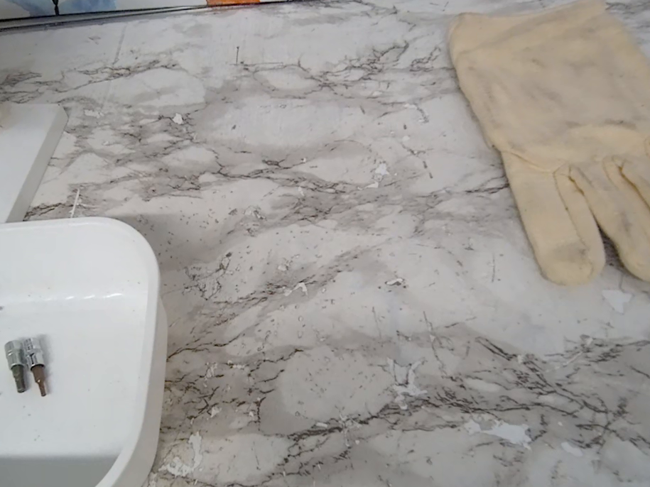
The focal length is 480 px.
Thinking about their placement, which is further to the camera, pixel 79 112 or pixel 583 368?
pixel 79 112

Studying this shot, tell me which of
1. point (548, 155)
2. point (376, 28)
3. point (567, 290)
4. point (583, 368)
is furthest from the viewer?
point (376, 28)

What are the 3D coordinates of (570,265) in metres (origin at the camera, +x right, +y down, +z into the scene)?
(0.142, 0.014, 0.322)

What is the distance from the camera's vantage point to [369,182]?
0.373 m

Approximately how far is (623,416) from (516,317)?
0.069 m

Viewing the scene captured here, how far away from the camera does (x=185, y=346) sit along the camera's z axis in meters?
0.296

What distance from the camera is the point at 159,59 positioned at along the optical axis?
1.497 feet

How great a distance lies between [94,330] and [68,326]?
0.020 metres

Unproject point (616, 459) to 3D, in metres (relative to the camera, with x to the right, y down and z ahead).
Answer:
(0.147, 0.106, 0.272)

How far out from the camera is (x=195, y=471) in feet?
0.831

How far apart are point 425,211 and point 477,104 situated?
0.096 m

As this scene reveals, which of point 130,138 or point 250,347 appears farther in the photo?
point 130,138

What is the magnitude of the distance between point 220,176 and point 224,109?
2.80 inches

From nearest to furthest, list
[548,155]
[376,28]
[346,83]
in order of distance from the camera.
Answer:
[548,155] → [346,83] → [376,28]

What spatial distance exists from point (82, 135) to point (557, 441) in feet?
1.332

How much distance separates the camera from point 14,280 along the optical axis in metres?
0.293

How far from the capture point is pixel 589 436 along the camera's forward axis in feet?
0.910

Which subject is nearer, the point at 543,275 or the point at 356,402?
the point at 356,402

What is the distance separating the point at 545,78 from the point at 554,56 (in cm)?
2.6

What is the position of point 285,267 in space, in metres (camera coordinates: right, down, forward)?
(-0.029, 0.016, 0.331)

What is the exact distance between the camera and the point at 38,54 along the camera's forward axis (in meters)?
0.466

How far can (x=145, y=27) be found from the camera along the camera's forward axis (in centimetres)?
48.5

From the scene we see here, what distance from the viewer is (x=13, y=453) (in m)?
0.249
